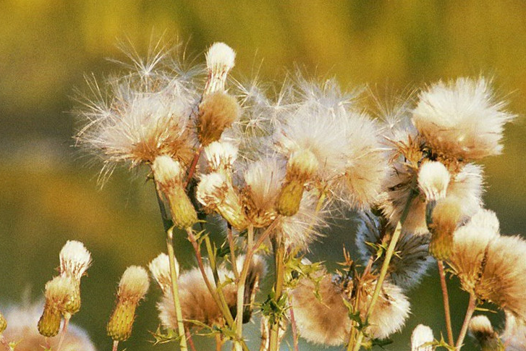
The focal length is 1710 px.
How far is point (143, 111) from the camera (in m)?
0.419
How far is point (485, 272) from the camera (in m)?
0.400
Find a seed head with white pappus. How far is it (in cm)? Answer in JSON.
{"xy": [461, 119], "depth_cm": 39.5}
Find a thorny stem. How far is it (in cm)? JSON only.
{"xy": [177, 307], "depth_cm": 39.3}
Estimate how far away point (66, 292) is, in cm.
41.6
